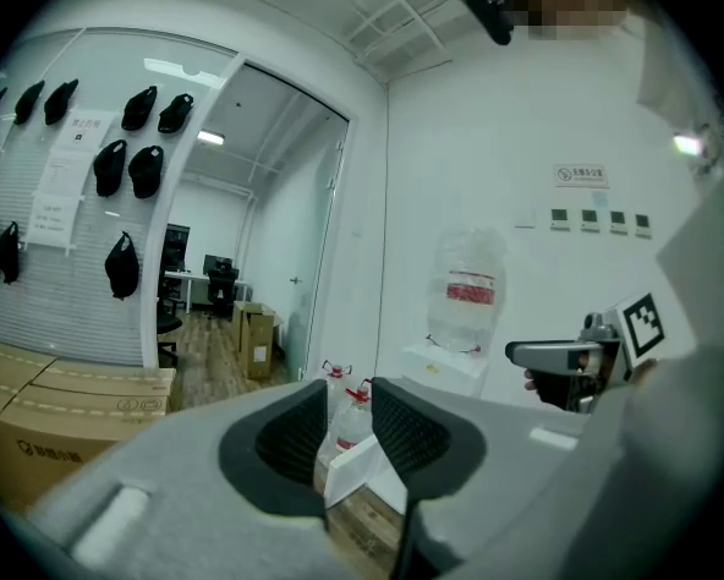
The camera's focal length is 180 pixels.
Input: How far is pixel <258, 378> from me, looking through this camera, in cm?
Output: 158.5
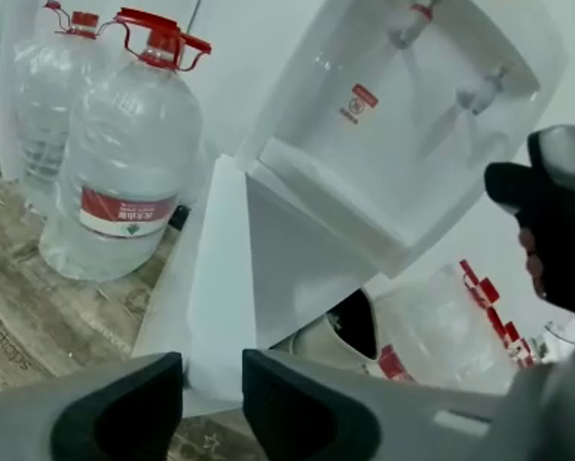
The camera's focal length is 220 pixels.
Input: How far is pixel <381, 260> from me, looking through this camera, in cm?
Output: 33.3
